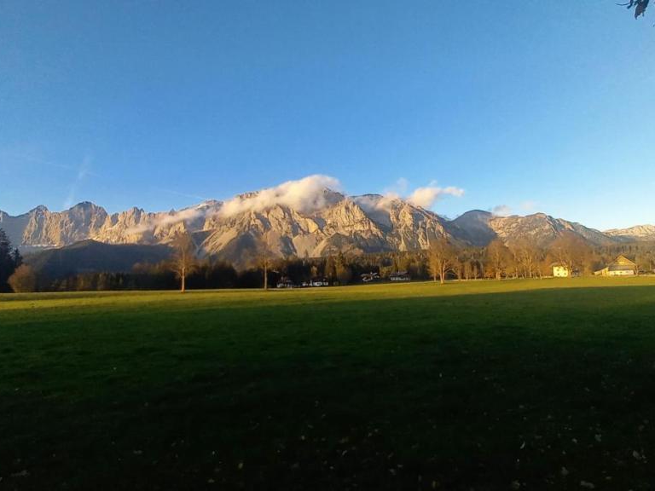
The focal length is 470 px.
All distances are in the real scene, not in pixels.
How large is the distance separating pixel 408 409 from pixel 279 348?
9161 millimetres

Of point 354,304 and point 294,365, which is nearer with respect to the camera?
point 294,365

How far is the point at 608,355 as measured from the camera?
622 inches

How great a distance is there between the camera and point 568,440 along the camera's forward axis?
8378 mm

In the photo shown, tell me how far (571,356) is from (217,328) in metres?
17.7

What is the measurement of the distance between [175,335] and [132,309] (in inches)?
832

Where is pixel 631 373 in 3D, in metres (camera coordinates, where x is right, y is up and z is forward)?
(8.42, -3.55, 13.14)

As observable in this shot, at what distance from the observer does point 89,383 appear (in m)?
13.5

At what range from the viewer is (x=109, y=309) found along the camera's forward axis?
43571mm

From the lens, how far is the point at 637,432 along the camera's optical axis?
28.4 feet

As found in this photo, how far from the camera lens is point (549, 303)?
4019cm

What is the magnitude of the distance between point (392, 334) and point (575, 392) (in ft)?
37.0

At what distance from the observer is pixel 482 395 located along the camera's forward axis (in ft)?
37.2

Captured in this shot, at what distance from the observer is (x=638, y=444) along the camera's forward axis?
809 centimetres

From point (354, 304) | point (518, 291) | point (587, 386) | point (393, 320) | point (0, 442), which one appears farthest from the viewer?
point (518, 291)

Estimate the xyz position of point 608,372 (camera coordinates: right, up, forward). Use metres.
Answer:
(7.95, -3.57, 13.41)

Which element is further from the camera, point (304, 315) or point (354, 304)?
point (354, 304)

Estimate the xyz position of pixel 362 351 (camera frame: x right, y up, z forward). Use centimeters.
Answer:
(131, -393, 1763)

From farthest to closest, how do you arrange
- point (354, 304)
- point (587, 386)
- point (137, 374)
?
point (354, 304) → point (137, 374) → point (587, 386)

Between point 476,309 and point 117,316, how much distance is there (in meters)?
26.8

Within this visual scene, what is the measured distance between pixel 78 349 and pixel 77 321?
13.6 metres

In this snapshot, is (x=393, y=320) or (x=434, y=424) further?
(x=393, y=320)

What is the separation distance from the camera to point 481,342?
19.3 meters
